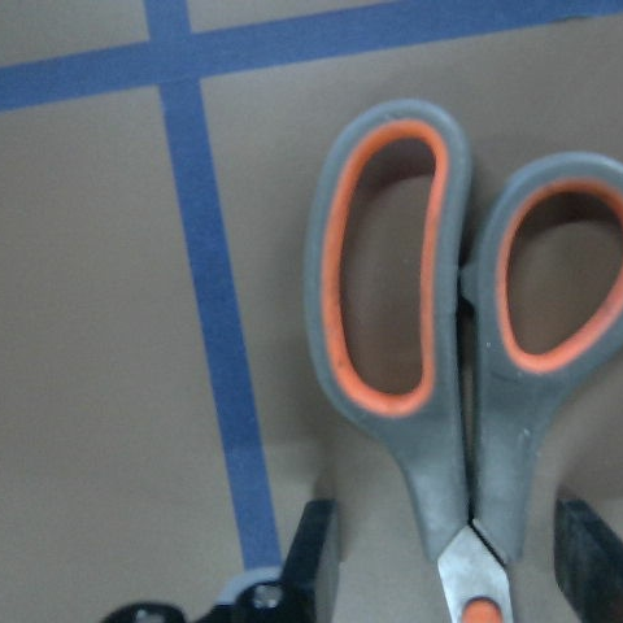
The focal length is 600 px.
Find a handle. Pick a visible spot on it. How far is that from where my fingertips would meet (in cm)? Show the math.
Where the fingertips would meet: pixel (447, 530), depth: about 16.0 cm
Handle: pixel (418, 422), depth: about 13.5 cm
Forward = object depth - fingertip depth = 13.5 - 16.0 = -2.5 cm
Right of the fingertips: about -0.8 cm
Down from the fingertips: about -3.3 cm
Straight-line distance = sqrt(forward^2 + right^2 + down^2) = sqrt((-2.5)^2 + (-0.8)^2 + (-3.3)^2) = 4.2 cm
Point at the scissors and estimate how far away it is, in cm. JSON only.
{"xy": [470, 515], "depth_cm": 14.2}
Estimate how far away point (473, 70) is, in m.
0.137
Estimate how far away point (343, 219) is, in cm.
13.8
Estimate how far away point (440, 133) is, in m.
0.128
